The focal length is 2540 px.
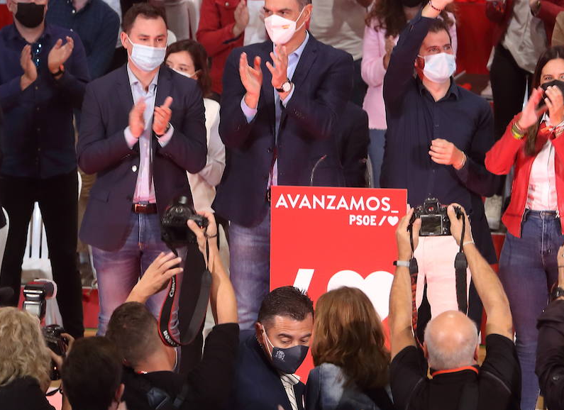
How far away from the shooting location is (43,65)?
12.4 metres

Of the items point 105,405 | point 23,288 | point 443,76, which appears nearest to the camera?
point 105,405

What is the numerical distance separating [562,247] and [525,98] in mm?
6569

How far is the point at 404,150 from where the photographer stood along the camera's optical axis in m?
10.2

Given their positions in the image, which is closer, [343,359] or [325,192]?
[343,359]

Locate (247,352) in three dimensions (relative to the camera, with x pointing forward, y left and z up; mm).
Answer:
(7484, 100, -435)

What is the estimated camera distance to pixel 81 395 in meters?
6.63

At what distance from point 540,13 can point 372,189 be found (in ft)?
16.2

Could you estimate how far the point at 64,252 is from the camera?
12.2 m

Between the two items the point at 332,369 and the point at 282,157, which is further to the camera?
the point at 282,157

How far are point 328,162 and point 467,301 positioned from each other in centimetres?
111

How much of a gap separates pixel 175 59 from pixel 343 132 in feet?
5.34

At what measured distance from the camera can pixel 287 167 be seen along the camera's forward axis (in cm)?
1010

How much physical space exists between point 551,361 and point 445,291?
219cm

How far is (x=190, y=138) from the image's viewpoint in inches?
403

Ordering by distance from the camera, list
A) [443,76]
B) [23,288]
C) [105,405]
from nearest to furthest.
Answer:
[105,405], [23,288], [443,76]

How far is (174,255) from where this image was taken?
8.26 meters

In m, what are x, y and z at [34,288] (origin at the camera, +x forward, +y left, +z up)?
(8.60, 0.84, -0.28)

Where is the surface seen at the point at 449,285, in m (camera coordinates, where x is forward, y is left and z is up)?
(9.57, -0.63, -0.30)

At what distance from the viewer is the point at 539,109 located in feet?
33.0

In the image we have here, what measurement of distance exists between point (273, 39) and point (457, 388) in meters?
3.44

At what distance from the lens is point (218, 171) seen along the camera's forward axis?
12.5 metres
